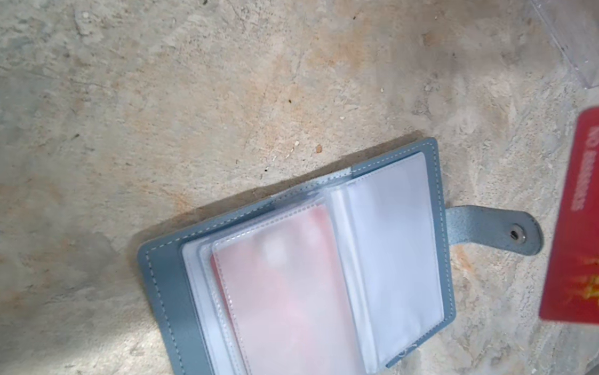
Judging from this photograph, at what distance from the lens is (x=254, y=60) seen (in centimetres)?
15.0

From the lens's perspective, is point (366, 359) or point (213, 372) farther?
point (366, 359)

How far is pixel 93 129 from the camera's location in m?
0.12

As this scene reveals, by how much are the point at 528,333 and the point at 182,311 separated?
0.26 meters

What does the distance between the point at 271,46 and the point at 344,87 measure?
4.1 centimetres

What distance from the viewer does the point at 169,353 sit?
0.440 ft

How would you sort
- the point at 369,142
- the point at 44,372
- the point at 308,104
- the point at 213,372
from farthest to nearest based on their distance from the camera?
1. the point at 369,142
2. the point at 308,104
3. the point at 213,372
4. the point at 44,372

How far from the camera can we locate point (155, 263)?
128 mm

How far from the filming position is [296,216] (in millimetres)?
149

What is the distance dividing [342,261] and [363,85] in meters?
0.08

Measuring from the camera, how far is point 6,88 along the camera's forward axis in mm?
107

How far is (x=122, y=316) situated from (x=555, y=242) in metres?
0.16

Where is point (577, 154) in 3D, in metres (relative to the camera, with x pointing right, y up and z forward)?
(0.094, 0.010, 0.132)

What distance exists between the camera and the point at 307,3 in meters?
0.16

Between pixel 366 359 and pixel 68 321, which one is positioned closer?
pixel 68 321

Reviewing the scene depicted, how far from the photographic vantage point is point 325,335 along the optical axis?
0.16 meters

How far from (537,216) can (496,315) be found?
74 millimetres

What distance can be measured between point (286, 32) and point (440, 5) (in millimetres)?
99

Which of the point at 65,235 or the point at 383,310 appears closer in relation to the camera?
the point at 65,235

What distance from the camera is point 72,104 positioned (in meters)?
0.12

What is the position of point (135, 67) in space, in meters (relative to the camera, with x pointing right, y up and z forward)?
(-0.060, 0.041, 0.126)

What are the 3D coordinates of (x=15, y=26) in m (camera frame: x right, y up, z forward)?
(-0.090, 0.048, 0.107)

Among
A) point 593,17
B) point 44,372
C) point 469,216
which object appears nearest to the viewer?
point 44,372
